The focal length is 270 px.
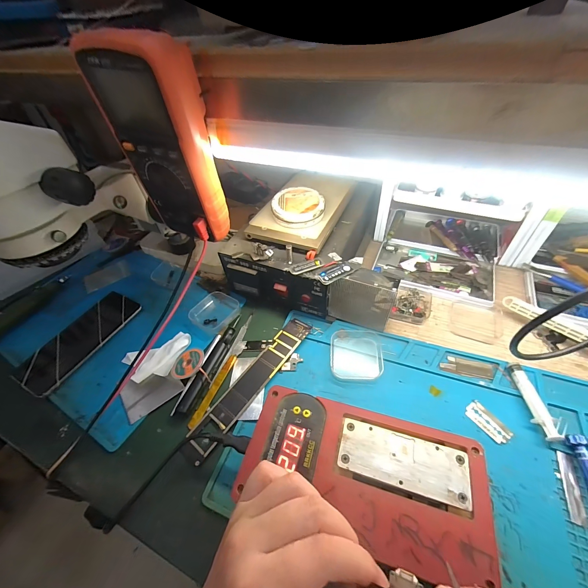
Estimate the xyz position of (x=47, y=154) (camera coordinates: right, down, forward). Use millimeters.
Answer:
(-225, -127, 250)

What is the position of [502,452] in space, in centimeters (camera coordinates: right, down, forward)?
(20.8, 15.8, 27.3)

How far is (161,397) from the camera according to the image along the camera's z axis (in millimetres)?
337

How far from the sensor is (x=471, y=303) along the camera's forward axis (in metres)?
0.398

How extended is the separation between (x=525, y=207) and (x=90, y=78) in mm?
512

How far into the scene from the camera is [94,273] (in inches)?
19.68

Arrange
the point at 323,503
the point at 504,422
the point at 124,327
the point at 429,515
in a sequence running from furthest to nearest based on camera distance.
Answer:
1. the point at 124,327
2. the point at 504,422
3. the point at 429,515
4. the point at 323,503

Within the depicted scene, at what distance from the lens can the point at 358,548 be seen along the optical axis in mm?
160

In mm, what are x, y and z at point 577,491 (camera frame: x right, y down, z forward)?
(259, 180, 250)

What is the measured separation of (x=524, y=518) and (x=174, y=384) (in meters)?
0.376

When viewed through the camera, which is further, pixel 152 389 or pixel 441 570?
pixel 152 389

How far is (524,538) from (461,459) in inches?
3.67

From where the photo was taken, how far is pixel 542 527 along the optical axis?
0.235 metres

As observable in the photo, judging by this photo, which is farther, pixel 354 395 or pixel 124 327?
pixel 124 327

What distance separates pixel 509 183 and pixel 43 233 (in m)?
0.563

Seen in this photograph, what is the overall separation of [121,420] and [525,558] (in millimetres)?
409

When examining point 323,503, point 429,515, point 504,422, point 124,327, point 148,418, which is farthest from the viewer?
point 124,327

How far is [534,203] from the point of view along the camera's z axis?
1.220 ft

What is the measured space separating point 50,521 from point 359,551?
1.186 m

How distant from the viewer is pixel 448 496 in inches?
8.17

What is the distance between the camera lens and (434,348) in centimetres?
35.1

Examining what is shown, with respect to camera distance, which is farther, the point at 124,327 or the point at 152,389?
the point at 124,327

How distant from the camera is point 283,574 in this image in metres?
0.144
